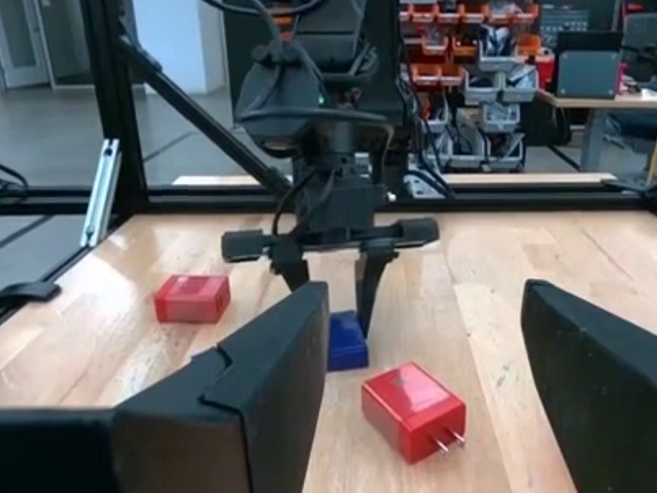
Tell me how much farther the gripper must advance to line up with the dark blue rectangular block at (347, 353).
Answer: approximately 25.6 centimetres
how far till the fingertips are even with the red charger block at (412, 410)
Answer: approximately 17.2 centimetres
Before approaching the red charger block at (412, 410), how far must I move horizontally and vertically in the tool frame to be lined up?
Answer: 1.4 centimetres right, then 18.0 centimetres down
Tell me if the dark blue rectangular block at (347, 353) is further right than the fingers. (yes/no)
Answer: no
